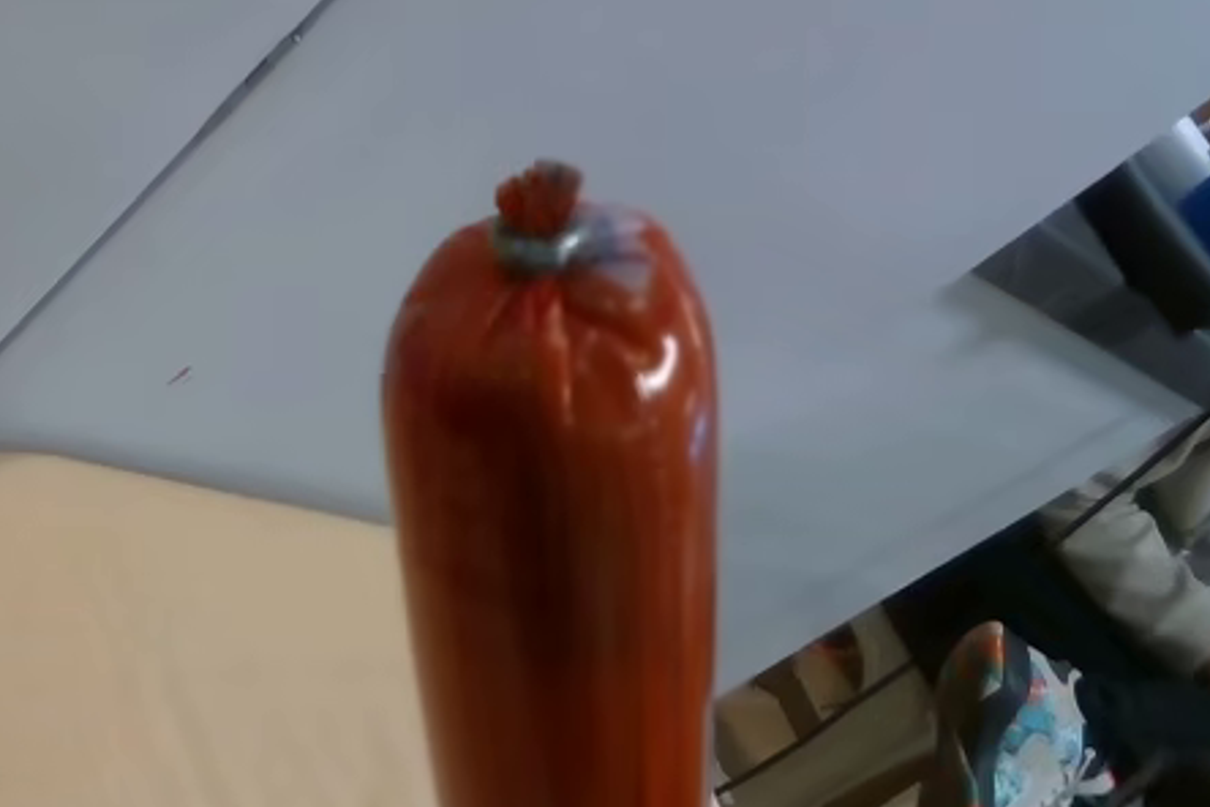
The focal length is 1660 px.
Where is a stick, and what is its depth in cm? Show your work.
Location: (560, 666)
Endpoints: (415, 661), (712, 661)
Size in the image = 712 - 415 = 297 px
Actual size: about 2.7 cm
Depth = focal length * actual size / size in the image = 1660 * 2.7 / 297 = 15.1 cm
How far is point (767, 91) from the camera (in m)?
0.63
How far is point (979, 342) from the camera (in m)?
0.91
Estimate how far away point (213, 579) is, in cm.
68.9
